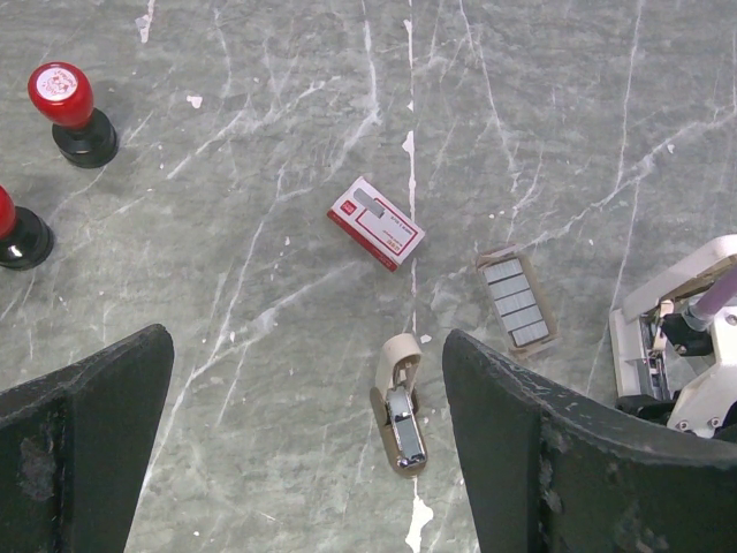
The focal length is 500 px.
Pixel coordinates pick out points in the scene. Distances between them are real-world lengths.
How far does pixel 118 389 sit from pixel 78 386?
15mm

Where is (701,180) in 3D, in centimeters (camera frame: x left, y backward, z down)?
(-31.5, -49.7, -9.1)

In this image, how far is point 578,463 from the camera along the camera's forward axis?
7.2 cm

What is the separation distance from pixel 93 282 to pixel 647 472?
35.6 cm

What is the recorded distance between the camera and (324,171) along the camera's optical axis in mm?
400

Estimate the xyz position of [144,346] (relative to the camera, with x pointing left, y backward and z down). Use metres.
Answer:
(0.057, -0.121, 0.018)

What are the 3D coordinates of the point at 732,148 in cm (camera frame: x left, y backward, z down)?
(-35.7, -51.8, -12.6)

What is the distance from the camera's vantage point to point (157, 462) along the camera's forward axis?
12.47 inches

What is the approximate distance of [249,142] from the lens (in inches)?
15.31

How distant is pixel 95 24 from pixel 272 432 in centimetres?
34.9

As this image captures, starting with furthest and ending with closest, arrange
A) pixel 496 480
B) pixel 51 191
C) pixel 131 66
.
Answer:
pixel 131 66 > pixel 51 191 > pixel 496 480

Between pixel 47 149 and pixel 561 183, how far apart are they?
421 millimetres

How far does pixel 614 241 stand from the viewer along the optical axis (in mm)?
454

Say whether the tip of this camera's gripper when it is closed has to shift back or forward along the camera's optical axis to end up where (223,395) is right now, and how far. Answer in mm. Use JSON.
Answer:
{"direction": "forward", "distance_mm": 190}

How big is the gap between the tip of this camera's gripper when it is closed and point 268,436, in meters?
0.218

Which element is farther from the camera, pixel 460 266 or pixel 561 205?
pixel 561 205

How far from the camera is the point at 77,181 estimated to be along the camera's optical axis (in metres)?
0.347

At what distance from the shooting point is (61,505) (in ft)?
0.269

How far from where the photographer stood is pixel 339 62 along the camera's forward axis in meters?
0.428

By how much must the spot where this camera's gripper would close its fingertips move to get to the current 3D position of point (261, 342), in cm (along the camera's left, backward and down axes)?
(5.8, -20.6, 2.9)

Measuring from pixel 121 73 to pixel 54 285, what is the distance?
17.5cm

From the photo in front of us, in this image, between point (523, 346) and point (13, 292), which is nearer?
point (13, 292)

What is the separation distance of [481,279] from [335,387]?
14.8cm

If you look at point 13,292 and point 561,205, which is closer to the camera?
point 13,292

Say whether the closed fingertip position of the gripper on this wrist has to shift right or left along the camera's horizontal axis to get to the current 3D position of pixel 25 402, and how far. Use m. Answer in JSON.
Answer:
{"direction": "left", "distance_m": 0.041}

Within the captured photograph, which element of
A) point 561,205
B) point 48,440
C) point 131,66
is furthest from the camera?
point 561,205

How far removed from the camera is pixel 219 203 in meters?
0.371
